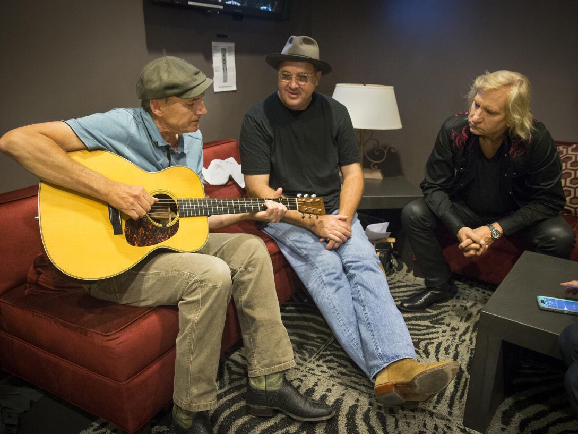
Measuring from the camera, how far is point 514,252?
2.28 metres

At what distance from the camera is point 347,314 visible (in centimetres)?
173

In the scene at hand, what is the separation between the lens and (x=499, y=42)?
2.80 metres

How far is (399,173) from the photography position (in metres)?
3.49

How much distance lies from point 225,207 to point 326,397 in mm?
840

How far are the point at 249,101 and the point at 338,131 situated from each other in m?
1.14

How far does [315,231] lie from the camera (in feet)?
6.43

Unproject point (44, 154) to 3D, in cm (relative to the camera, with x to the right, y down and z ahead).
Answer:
(-76, -19, 132)

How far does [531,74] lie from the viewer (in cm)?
275

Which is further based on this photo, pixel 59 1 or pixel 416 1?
pixel 416 1

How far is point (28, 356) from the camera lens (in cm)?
158

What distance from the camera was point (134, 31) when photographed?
2.19 meters

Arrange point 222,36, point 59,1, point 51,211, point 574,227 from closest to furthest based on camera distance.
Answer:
point 51,211 → point 59,1 → point 574,227 → point 222,36

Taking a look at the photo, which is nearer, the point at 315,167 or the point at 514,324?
the point at 514,324

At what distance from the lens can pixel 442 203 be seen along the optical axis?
228cm

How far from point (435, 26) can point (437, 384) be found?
2536 mm

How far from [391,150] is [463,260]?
1.26 m

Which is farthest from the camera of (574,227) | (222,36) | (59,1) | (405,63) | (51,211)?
(405,63)

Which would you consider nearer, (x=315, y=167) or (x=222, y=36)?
(x=315, y=167)

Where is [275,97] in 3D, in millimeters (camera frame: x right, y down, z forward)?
(-66, -596, 2131)

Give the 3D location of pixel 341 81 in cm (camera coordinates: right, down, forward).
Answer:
(43, -113, 356)

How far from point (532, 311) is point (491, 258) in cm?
99

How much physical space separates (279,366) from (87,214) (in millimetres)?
845
